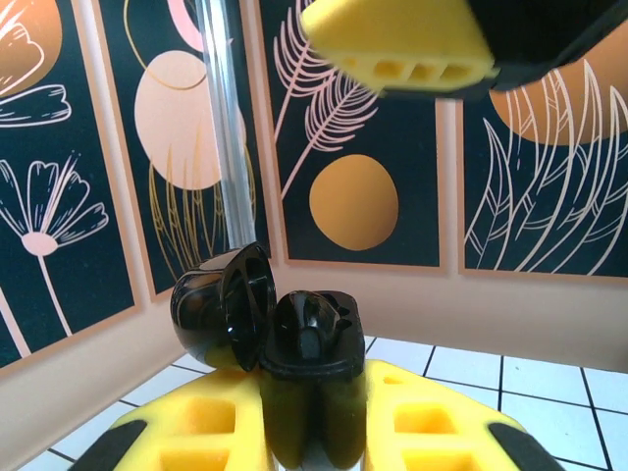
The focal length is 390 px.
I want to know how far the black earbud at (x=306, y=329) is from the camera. 0.070 m
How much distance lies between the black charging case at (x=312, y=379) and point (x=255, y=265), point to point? 0.036 m
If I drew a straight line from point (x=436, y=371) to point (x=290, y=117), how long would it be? 0.512 m
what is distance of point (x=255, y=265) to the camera 0.093 m
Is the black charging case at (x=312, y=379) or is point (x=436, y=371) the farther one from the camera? point (x=436, y=371)
